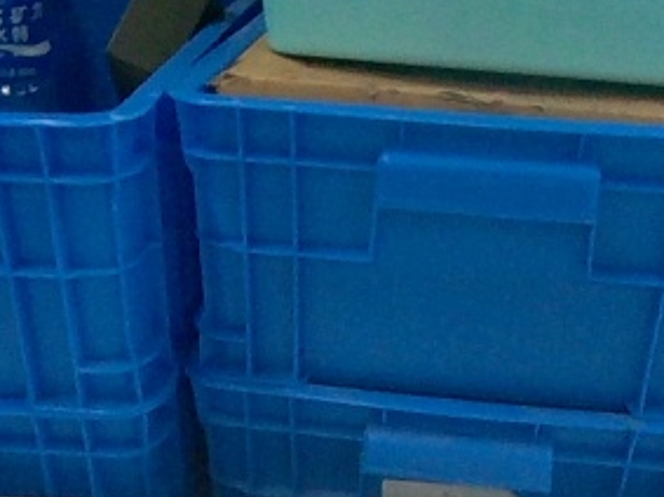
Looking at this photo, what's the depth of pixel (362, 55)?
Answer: 523 millimeters.
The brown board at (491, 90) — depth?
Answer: 494 millimeters.
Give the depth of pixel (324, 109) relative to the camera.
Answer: 449 millimeters.
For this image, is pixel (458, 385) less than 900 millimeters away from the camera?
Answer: Yes.
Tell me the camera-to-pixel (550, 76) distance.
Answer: 504 millimeters.
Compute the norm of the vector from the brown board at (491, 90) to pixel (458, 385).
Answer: 155 millimeters.
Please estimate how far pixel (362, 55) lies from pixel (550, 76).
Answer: 101 millimeters.
